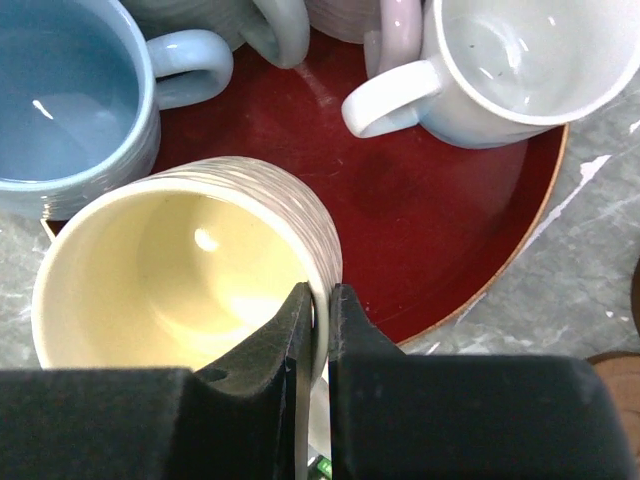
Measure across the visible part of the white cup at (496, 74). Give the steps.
True size ≈ 10.0 cm
Endpoints: (381, 74), (633, 74)
Size in the image = 633 − 381 = 252 px
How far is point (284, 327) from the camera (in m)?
0.100
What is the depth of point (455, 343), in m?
0.268
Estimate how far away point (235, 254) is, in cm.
19.2
